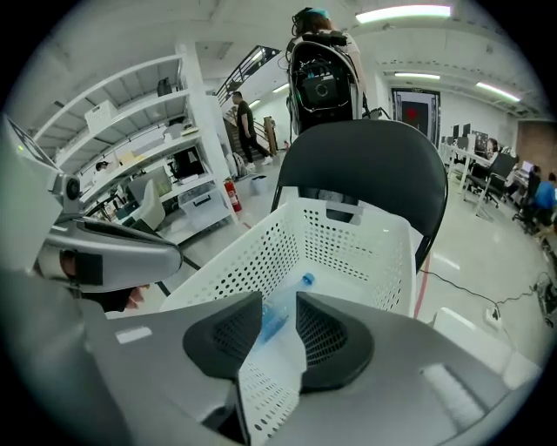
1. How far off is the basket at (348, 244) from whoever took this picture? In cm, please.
28.1 cm
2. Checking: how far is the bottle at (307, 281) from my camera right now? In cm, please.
33.5 cm
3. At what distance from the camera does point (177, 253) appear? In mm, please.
92 mm
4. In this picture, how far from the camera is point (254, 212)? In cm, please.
162.1 cm
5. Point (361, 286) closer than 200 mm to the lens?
no
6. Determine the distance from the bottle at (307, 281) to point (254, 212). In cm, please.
137.8 cm
